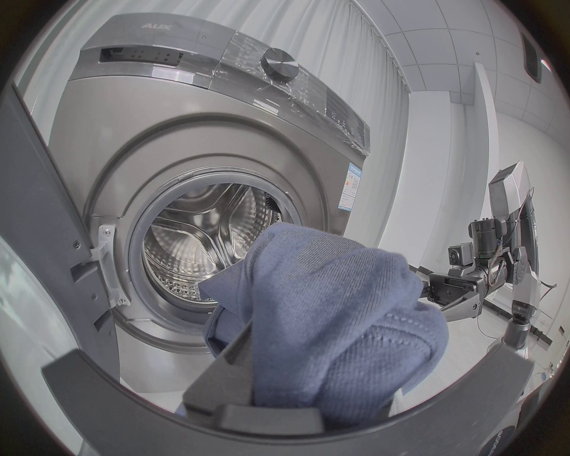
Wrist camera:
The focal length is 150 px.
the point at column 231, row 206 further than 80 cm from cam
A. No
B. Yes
A

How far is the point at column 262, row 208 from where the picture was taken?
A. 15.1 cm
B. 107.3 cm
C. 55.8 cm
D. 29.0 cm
C

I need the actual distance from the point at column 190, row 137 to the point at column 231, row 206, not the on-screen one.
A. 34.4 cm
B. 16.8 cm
A

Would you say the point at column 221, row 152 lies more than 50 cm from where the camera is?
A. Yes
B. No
B

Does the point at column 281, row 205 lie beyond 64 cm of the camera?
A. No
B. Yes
A

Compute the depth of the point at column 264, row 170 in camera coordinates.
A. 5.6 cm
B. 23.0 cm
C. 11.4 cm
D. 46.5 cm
B

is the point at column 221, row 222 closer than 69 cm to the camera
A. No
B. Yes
B

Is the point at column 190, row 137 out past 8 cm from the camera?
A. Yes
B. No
A

